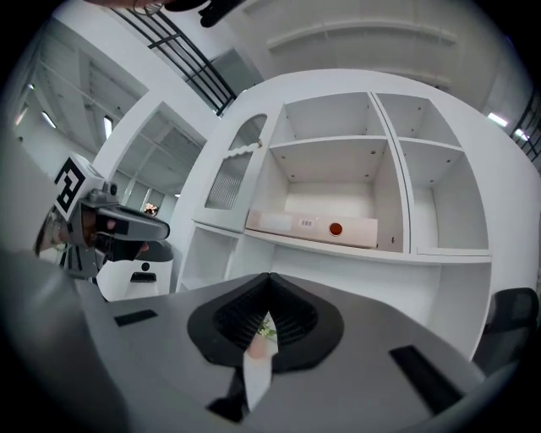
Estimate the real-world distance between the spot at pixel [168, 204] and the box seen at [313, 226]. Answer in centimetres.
approximately 664 cm
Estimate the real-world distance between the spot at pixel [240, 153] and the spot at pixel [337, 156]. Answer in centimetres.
approximately 36 cm
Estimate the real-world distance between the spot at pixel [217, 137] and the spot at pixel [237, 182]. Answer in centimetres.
approximately 131 cm
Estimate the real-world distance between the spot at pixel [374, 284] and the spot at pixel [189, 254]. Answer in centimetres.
approximately 71 cm
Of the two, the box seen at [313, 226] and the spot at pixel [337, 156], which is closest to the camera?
the box seen at [313, 226]
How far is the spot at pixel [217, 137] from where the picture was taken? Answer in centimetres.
approximately 132 cm
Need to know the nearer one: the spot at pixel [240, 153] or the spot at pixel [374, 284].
the spot at pixel [374, 284]
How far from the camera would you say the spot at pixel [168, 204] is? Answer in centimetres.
approximately 487 cm
